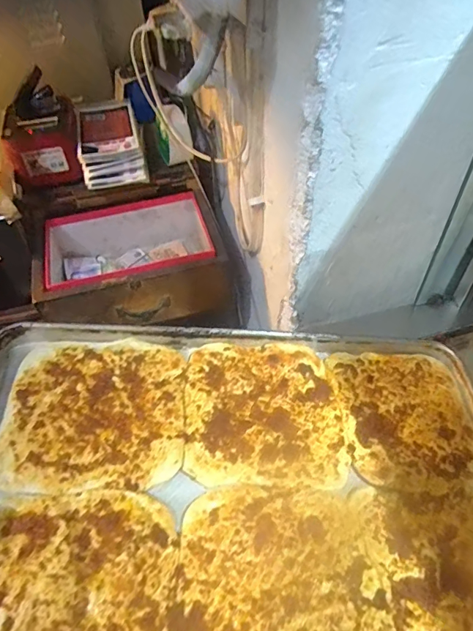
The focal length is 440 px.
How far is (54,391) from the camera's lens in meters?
0.496

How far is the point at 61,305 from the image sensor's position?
74.3cm

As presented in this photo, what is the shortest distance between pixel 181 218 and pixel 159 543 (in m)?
0.670

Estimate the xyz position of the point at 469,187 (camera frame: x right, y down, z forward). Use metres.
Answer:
(0.313, -0.171, 0.591)

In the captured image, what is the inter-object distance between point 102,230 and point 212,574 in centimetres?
69.1

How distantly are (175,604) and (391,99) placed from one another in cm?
52.6

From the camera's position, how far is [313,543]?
17.07 inches

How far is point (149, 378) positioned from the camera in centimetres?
52.2

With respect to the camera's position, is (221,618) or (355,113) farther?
(355,113)

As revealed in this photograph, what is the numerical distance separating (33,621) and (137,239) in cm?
71.3

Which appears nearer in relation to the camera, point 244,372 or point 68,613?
point 68,613

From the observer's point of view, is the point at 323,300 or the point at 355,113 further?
the point at 323,300

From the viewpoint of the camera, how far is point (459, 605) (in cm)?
42.4

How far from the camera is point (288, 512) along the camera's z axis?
0.448 metres

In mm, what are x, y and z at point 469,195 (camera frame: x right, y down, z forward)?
(317, -163, 599)

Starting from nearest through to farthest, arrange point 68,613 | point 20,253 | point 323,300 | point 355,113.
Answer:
point 68,613 < point 355,113 < point 323,300 < point 20,253

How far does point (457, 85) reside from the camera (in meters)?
0.463

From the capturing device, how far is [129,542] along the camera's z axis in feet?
1.320

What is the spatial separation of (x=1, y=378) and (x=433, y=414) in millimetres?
525

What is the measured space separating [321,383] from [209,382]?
0.468 feet

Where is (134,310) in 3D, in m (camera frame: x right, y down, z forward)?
(-0.182, -0.008, 0.785)

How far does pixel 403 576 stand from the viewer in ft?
1.408

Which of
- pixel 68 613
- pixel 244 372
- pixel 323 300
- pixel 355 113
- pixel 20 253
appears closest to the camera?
pixel 68 613
